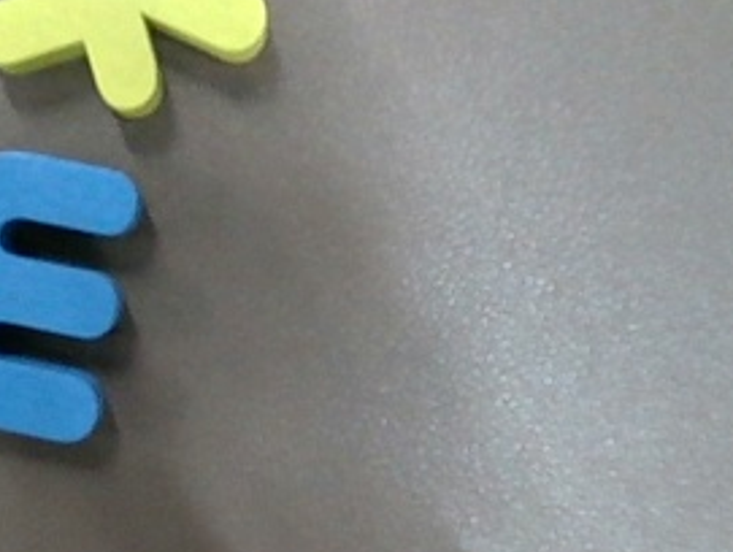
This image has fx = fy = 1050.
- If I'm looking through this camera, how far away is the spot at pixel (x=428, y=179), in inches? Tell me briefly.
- From the lens, the spot at pixel (x=428, y=179) is about 5.7 inches away.
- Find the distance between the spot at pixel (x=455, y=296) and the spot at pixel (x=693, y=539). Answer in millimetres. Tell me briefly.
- Between the spot at pixel (x=455, y=296) and the spot at pixel (x=693, y=539), the distance is 47 millimetres.
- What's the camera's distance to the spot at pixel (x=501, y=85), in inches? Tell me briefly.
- The z-distance from the camera to the spot at pixel (x=501, y=85) is 5.7 inches.
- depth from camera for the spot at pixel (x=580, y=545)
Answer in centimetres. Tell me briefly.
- The distance between the lens and the spot at pixel (x=580, y=545) is 14.7 centimetres.
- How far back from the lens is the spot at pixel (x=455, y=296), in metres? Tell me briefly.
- The spot at pixel (x=455, y=296) is at a depth of 0.145 metres.
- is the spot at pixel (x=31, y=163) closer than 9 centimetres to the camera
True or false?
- False
